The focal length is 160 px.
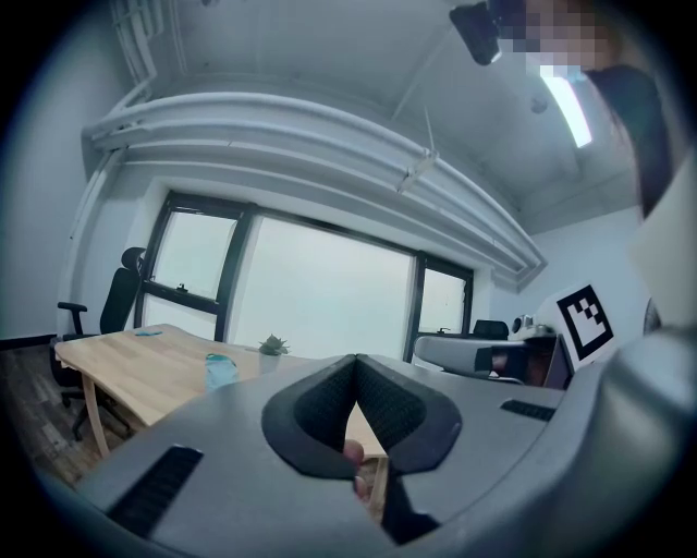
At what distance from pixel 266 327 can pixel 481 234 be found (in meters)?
2.236

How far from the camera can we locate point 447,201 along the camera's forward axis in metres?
1.089

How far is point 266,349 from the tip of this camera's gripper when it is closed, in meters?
0.740

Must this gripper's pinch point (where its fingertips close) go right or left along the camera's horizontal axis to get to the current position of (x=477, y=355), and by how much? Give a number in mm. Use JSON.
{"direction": "right", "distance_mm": 96}

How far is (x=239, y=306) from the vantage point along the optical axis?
1180 millimetres

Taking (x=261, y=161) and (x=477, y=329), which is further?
(x=477, y=329)

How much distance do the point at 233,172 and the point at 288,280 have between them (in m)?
0.956

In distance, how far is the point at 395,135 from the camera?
0.715 meters

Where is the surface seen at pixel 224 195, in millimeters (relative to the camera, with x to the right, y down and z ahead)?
(-1062, -682, 1095)

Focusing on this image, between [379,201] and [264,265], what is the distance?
3.602 feet

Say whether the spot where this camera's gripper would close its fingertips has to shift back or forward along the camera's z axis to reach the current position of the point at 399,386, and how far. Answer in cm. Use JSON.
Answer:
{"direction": "back", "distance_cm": 4.3}

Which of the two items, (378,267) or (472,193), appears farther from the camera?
(378,267)

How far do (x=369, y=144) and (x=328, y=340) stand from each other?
146.4cm

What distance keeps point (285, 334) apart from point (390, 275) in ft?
3.617

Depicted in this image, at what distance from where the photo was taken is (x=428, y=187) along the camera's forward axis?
1028mm

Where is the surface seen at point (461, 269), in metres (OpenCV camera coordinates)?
(1.379, -0.090, 1.848)

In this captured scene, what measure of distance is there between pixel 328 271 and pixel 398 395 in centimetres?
138.4

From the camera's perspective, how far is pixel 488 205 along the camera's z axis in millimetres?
994

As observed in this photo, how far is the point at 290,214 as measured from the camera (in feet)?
4.361

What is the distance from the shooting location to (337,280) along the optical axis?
4.732 ft

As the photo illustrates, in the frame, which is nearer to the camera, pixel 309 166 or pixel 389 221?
pixel 309 166

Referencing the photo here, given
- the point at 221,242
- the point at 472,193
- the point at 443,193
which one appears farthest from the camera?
the point at 221,242

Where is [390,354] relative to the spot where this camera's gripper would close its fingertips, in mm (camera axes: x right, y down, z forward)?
(375, 718, 1403)

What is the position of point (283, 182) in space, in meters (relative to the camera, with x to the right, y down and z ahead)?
(-0.496, -0.691, 1.057)

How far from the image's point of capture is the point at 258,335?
120.4 cm

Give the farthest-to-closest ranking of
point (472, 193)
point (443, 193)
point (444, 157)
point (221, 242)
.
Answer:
point (444, 157), point (221, 242), point (443, 193), point (472, 193)

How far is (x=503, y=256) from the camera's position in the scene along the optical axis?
5.761 ft
